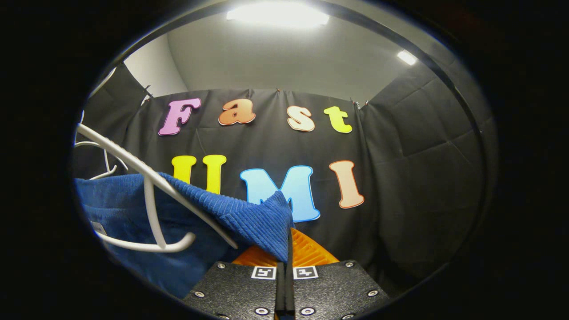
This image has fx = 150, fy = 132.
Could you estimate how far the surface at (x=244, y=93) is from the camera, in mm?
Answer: 875 millimeters
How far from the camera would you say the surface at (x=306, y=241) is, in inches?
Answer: 4.2 inches
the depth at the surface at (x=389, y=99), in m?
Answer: 0.725 meters
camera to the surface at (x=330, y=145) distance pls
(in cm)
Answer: 81.8 centimeters
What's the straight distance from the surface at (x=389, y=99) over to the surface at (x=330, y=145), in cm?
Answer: 63.3 centimeters
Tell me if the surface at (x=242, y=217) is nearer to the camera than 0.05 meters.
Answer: no
